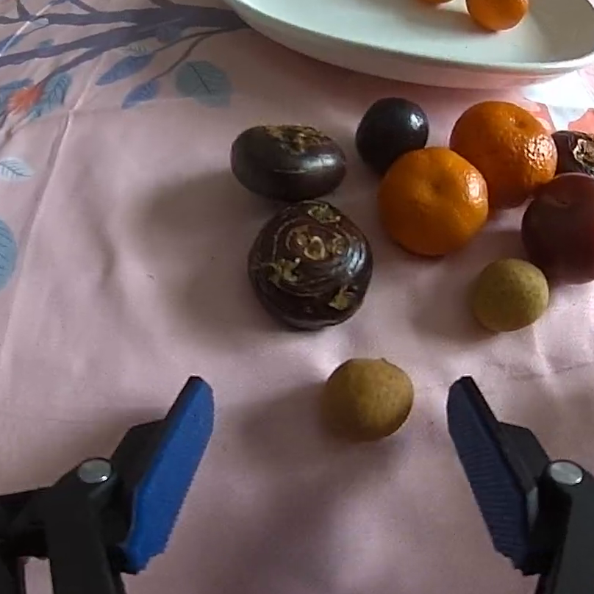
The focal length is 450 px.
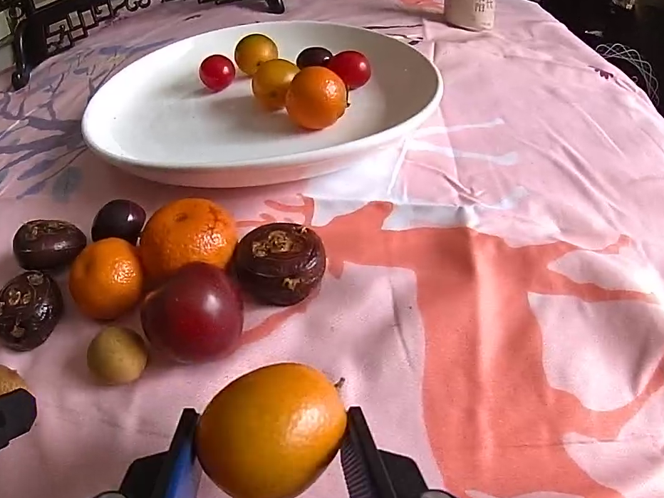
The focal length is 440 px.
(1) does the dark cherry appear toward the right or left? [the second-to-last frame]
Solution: right
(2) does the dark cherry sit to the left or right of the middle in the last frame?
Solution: left
